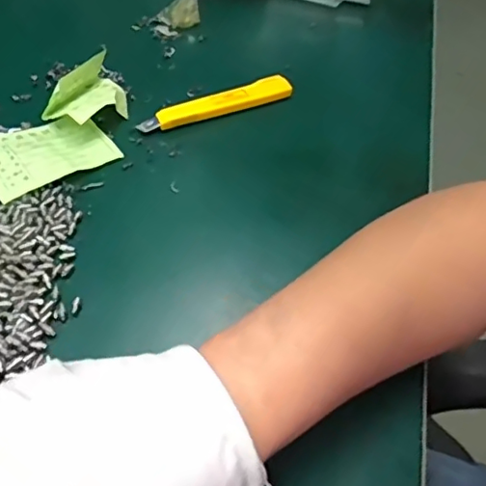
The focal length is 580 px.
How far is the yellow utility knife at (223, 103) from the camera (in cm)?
45.7
